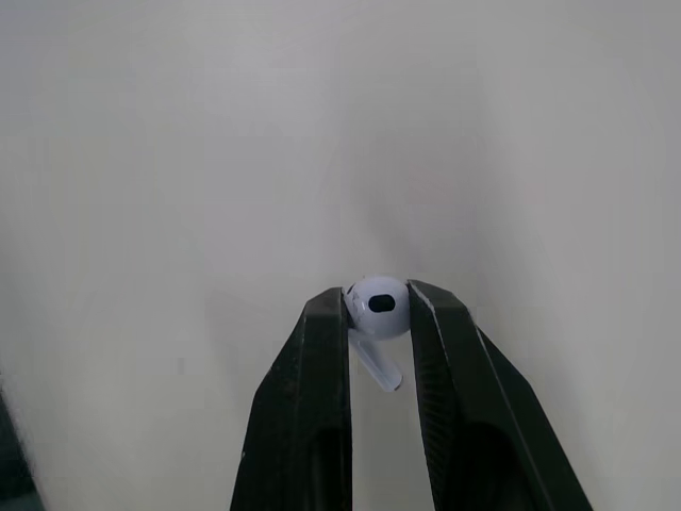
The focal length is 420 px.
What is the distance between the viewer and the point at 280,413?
64mm

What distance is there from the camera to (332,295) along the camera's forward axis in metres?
0.090

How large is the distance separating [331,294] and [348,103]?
2.23 inches

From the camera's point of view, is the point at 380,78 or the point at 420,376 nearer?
the point at 420,376

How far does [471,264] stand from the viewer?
0.121m

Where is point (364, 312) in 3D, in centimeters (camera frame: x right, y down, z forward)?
(0.5, 1.3, 9.4)

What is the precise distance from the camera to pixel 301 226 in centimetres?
11.6

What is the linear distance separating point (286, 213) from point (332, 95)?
3.5cm

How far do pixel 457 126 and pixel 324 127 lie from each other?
0.038 m

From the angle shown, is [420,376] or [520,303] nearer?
[420,376]

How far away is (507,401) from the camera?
0.063 m

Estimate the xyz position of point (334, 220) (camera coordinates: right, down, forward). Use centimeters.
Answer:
(-0.2, -1.0, 11.7)

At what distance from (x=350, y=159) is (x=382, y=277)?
0.125 feet

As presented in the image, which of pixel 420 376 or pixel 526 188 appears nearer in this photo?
pixel 420 376

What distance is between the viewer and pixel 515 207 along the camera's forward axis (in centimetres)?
12.2

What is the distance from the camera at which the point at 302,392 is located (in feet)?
0.214

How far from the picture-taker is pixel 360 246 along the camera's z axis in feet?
0.386

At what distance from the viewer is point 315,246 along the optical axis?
0.382ft

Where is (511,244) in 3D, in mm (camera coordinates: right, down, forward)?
(50, -4, 122)
